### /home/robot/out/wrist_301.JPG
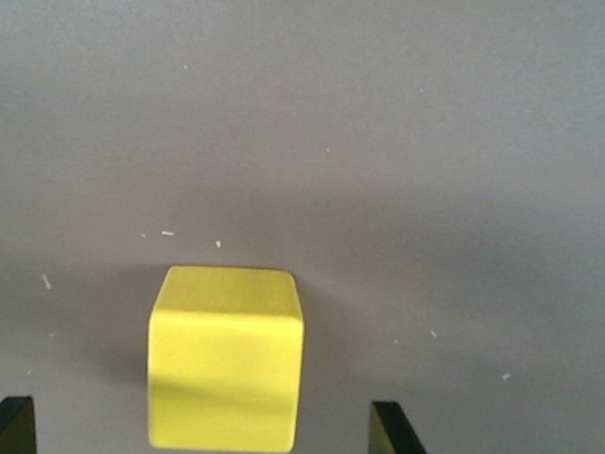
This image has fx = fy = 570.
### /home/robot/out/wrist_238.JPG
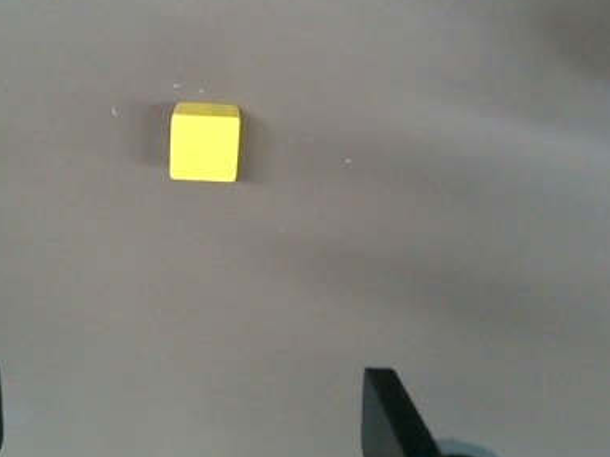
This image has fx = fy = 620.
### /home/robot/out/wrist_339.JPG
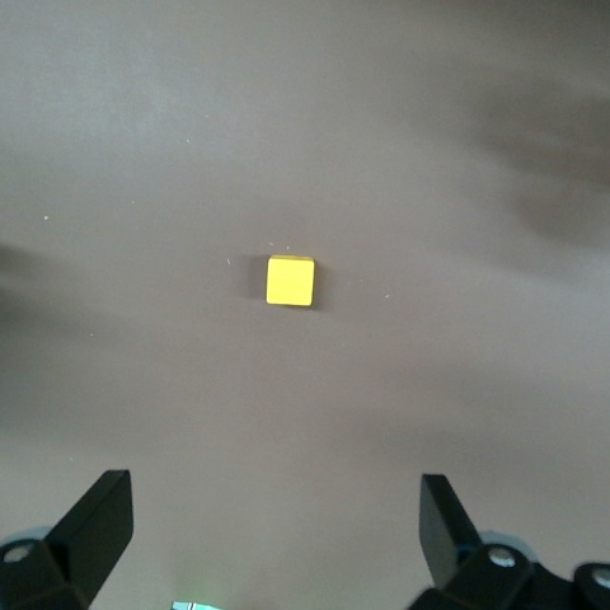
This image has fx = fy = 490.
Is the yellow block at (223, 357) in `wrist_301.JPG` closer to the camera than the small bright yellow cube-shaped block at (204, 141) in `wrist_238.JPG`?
yes
